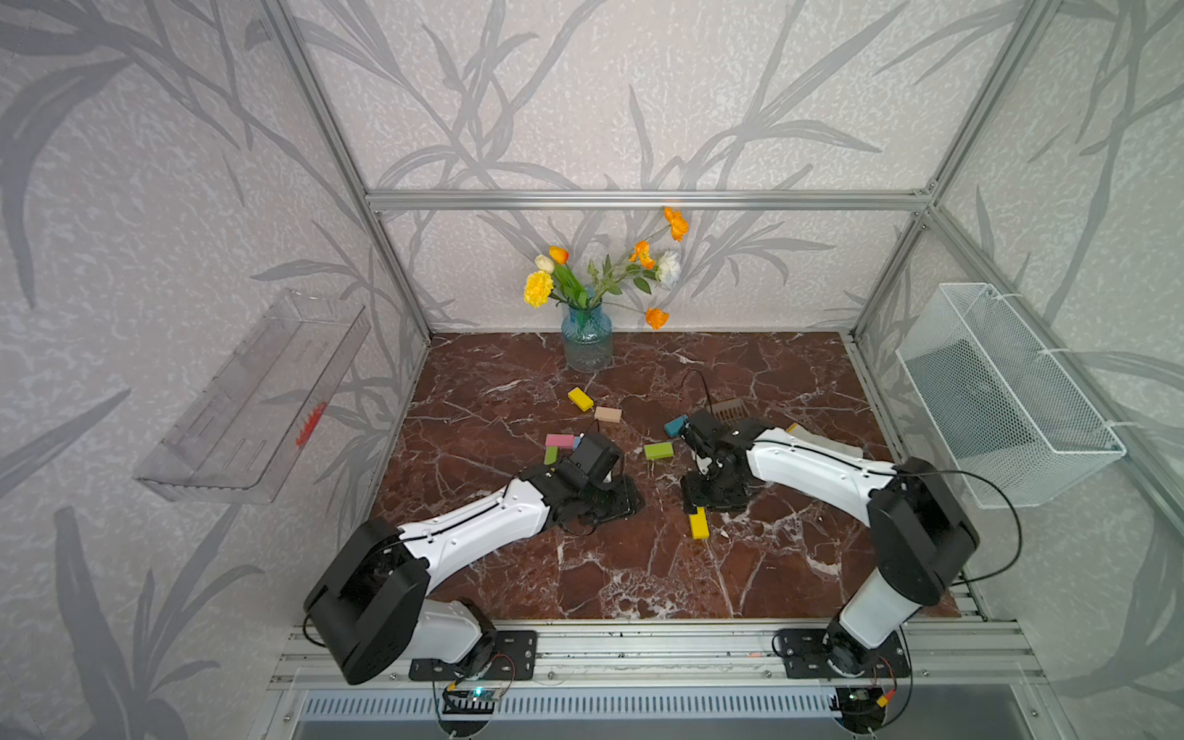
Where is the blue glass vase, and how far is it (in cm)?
(587, 334), 105.9 cm
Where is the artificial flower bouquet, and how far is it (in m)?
(549, 282), 0.924 m
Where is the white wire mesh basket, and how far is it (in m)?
(1035, 445), 0.609 m
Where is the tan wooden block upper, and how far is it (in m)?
(604, 414), 1.059 m
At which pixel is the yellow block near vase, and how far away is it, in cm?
(578, 396), 109.2 cm
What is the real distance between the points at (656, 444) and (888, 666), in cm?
55.0
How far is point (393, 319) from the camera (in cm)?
112.3
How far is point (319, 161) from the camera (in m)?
0.850
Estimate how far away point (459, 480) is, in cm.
95.9
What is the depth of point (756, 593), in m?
0.819
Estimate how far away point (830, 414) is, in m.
1.075
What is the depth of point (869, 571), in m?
0.850
